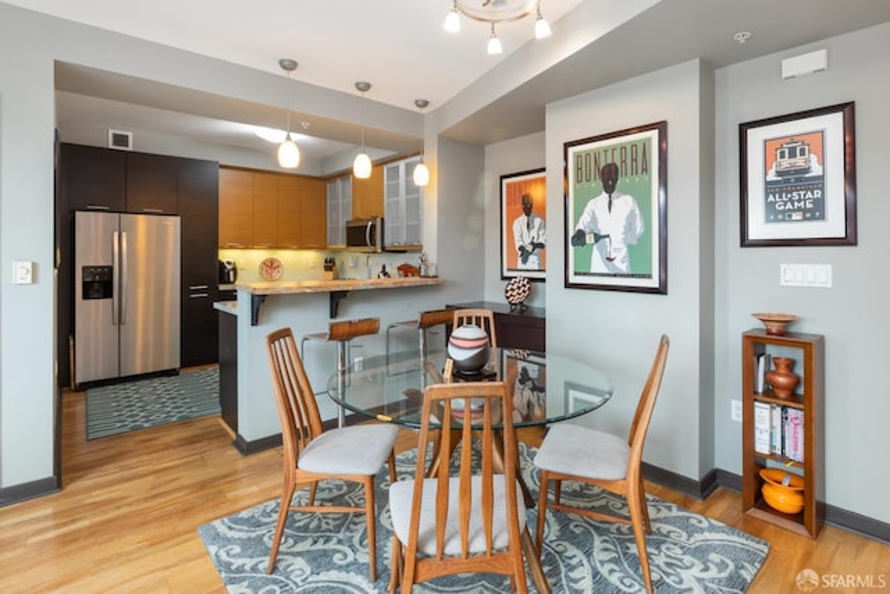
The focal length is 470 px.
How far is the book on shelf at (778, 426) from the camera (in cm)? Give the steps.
Edges: (777, 404), (777, 454)
Actual size ≈ 25.4 cm
Apparent size = 454 - 404 = 50 px
Distance from the camera = focal length × actual size / apparent size = 470 × 25.4 / 50 = 238.8 cm
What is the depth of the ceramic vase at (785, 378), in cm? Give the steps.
Edges: (783, 356), (783, 399)
Actual size ≈ 21.7 cm
Apparent size = 399 - 356 = 43 px
Distance from the camera = focal length × actual size / apparent size = 470 × 21.7 / 43 = 237.2 cm
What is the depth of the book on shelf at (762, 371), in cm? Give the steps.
Edges: (764, 353), (760, 394)
Actual size ≈ 21.5 cm
Apparent size = √((764 - 760)² + (394 - 353)²) = 41 px
Distance from the camera = focal length × actual size / apparent size = 470 × 21.5 / 41 = 246.5 cm
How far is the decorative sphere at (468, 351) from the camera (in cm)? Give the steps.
Edges: (467, 324), (467, 373)
Actual size ≈ 23.3 cm
Apparent size = 373 - 324 = 49 px
Distance from the camera = focal length × actual size / apparent size = 470 × 23.3 / 49 = 223.5 cm
